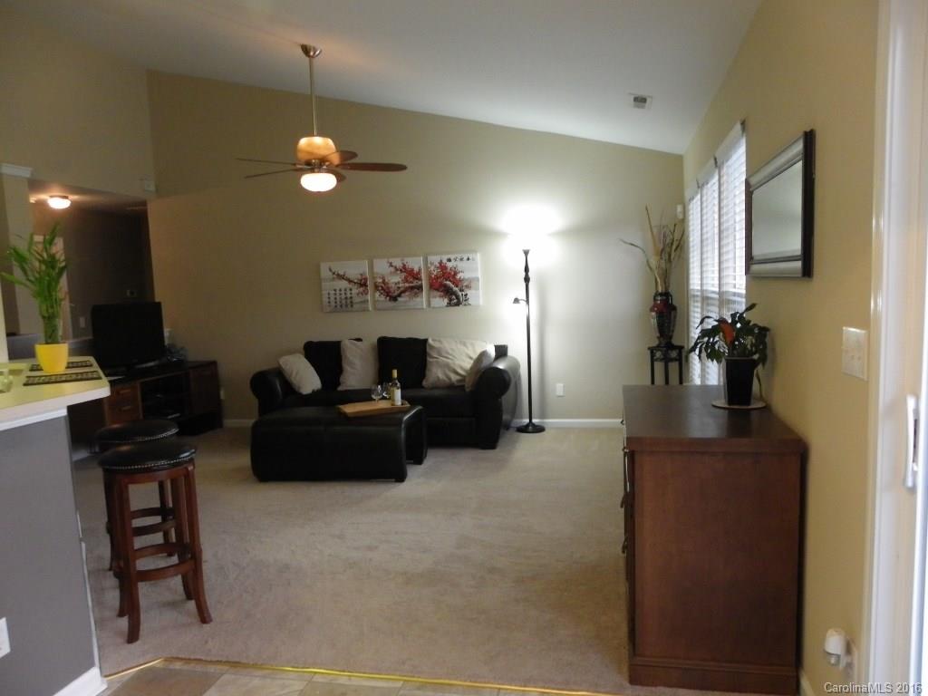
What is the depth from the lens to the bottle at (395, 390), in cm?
536.7
